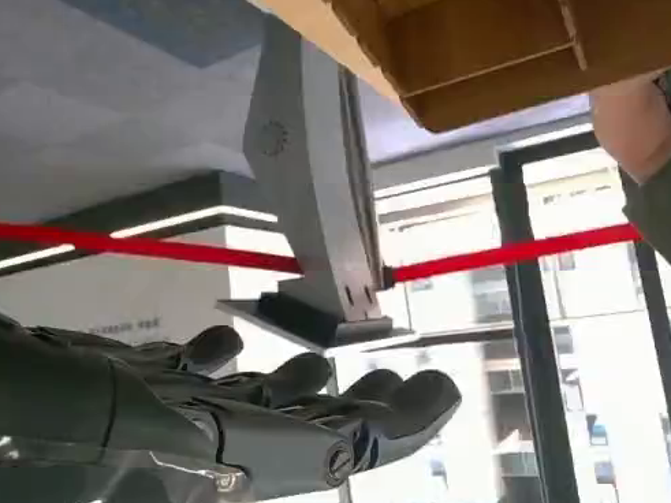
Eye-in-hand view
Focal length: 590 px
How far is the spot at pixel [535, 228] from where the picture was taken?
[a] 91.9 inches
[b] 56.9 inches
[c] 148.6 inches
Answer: c
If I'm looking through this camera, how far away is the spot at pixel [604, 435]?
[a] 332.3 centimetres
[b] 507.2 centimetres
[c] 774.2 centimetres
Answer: a
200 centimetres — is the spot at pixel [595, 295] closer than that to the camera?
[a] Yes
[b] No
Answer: b
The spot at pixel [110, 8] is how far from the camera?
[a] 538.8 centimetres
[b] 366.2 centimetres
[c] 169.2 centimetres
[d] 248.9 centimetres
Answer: c
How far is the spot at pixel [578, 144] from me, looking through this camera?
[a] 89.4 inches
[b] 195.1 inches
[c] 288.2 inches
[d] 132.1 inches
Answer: d
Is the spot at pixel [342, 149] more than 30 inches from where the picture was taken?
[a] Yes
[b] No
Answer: a
